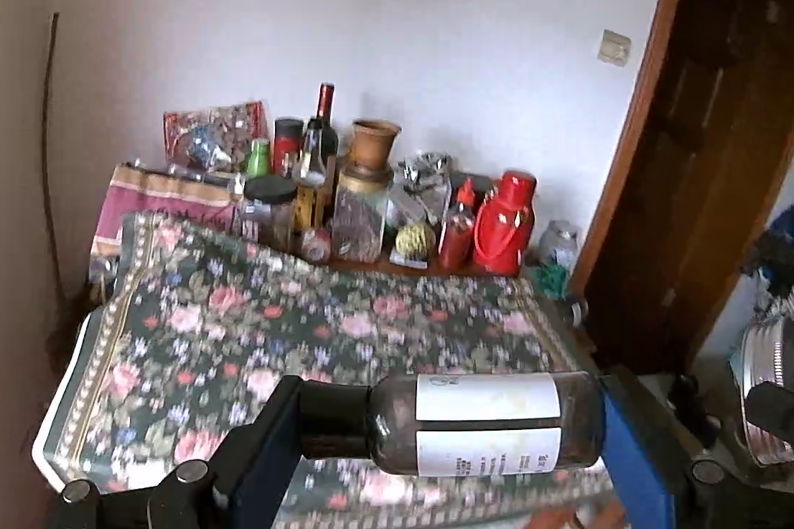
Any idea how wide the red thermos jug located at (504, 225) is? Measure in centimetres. 10.1 cm.
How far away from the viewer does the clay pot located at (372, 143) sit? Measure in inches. 27.7 in.
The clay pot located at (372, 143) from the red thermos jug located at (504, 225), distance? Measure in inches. 10.6 in.
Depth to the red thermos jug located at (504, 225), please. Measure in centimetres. 77.8 cm.
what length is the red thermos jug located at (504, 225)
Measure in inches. 7.5 in.
